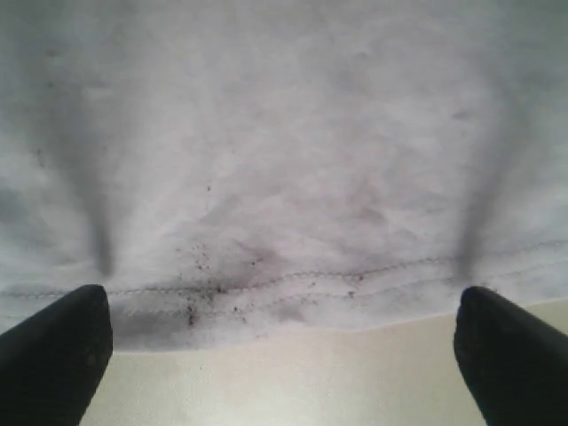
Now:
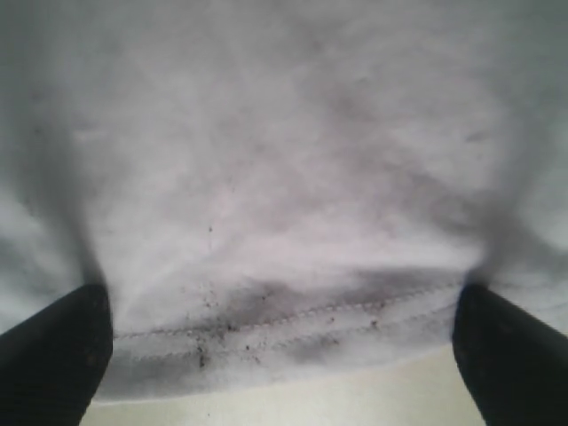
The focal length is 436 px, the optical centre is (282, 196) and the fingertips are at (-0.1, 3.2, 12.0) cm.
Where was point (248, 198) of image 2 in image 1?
[246, 161]
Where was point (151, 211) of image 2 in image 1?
[154, 170]
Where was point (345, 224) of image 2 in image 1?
[334, 192]
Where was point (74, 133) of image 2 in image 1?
[85, 90]
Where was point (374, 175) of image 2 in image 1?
[364, 146]
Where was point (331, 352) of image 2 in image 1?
[310, 311]
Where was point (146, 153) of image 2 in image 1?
[153, 113]
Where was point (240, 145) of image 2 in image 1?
[241, 111]
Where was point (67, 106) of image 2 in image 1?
[80, 63]
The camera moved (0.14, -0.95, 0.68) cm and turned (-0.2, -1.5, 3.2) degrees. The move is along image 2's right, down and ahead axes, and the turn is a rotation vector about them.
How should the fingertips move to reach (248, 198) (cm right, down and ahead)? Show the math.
Match in image 1: (246, 161)
Lens distortion: small
Without the rotation = (246, 161) rotated by (0.2, 1.5, -3.2) degrees = (256, 161)
Shift in y = 161 − 198 = -37 px
Pixels from centre = 161 − 196 = -35 px
Depth = (focal length × move down − pixels from centre × move ahead) / shift = (436 × (-0.95) − (-35) × 0.68) / (-37) = (-414.2 − (-23.8)) / (-37) = -390.4 / (-37) = 10.6 cm
Right of the camera = (x − centre x) × depth / focal length = (248 − 282) × 10.6 / 436 = -0.8 cm
Down from the camera = (y − centre y) × depth / focal length = (198 − 196) × 10.6 / 436 = 0.0 cm
From the fingertips = (right, down, depth) − fingertips = (-0.8, 0.0, 10.6) − (-0.1, 3.2, 12.0) = (-0.7, -3.2, -1.4) cm
Between the fingers? no
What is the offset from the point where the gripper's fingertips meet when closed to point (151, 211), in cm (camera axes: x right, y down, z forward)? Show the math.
Match in image 1: (154, 170)
Lens distortion: small
Without the rotation = (154, 170) rotated by (0.2, 1.5, -3.2) degrees = (165, 175)
Shift in y = 175 − 211 = -36 px
Pixels from centre = 175 − 196 = -21 px
Depth = (focal length × move down − pixels from centre × move ahead) / shift = (436 × (-0.95) − (-21) × 0.68) / (-36) = (-414.2 − (-14.28)) / (-36) = -399.92 / (-36) = 11.1 cm
Right of the camera = (x − centre x) × depth / focal length = (151 − 282) × 11.1 / 436 = -3.3 cm
Down from the camera = (y − centre y) × depth / focal length = (211 − 196) × 11.1 / 436 = 0.4 cm
From the fingertips = (right, down, depth) − fingertips = (-3.3, 0.4, 11.1) − (-0.1, 3.2, 12.0) = (-3.2, -2.8, -0.9) cm
Between the fingers? no
